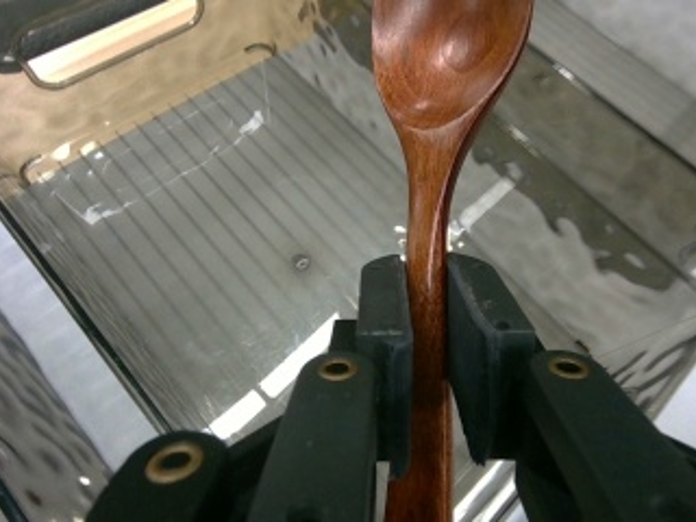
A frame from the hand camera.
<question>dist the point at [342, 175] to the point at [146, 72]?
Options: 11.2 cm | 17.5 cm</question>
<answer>11.2 cm</answer>
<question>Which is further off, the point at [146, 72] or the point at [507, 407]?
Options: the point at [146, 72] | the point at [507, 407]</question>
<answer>the point at [146, 72]</answer>
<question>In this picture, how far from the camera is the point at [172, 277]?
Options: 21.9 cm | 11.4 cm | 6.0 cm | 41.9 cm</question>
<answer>21.9 cm</answer>
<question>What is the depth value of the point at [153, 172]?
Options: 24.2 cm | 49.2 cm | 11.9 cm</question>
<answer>24.2 cm</answer>
